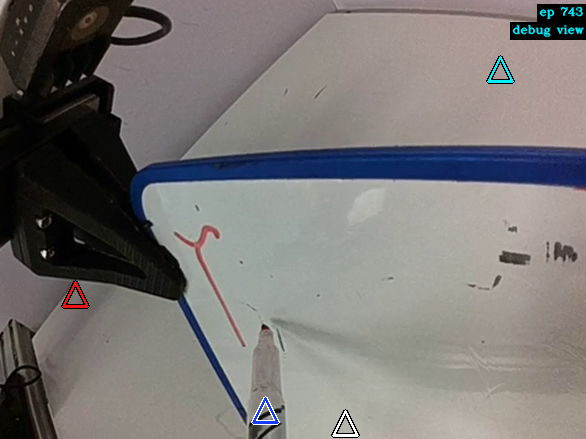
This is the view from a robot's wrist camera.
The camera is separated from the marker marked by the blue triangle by 0.10 m.
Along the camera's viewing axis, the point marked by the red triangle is 0.53 m out.
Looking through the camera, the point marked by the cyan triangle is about 0.39 m away.
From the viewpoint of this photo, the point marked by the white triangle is 0.15 m away.
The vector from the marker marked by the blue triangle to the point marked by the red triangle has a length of 0.53 m.
